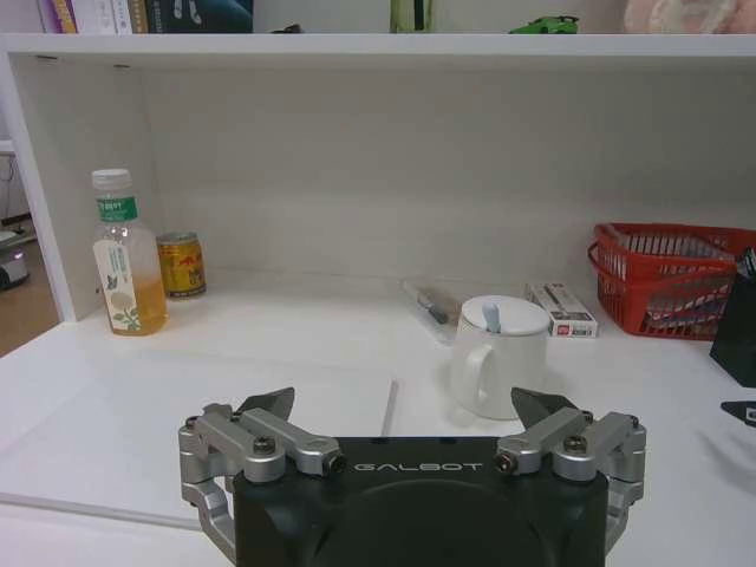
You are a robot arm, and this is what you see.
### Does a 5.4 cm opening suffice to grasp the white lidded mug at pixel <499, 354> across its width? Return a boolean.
false

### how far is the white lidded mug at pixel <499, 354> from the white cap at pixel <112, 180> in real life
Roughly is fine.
47 cm

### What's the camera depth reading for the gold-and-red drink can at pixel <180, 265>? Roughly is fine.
68 cm

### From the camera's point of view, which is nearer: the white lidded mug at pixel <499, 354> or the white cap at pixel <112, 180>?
the white lidded mug

